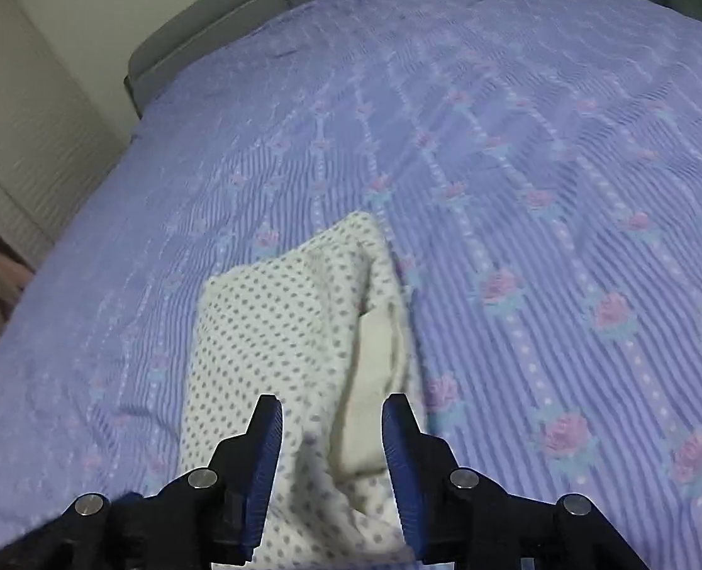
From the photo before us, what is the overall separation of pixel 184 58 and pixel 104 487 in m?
1.840

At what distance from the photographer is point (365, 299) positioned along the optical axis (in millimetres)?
211

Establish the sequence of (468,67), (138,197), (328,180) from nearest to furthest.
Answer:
1. (328,180)
2. (468,67)
3. (138,197)

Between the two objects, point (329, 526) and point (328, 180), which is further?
point (328, 180)

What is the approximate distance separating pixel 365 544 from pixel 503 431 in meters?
0.078

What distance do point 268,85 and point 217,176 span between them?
385mm

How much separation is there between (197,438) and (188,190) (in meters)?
0.414

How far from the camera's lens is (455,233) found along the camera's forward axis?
0.793 feet

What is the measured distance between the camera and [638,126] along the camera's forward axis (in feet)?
0.744

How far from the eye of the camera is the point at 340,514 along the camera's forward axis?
13.0 cm

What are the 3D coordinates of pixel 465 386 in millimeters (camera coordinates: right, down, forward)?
(56, 49, 179)

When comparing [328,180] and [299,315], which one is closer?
[299,315]

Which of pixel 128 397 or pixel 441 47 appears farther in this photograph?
pixel 441 47

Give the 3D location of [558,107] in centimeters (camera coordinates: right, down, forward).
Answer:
(18.3, -15.6, 27.9)

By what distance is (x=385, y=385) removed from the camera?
6.70 inches

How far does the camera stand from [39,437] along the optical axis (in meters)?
0.313

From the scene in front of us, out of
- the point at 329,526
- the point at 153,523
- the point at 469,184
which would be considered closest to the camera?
the point at 153,523

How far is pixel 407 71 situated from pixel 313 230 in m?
0.291

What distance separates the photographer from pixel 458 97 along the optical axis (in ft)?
1.154

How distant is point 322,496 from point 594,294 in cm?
16.4

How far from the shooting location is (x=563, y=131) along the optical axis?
259 millimetres

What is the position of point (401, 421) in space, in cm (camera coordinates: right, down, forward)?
(1.4, 3.8, 10.3)

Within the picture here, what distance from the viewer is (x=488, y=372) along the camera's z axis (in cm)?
17.7
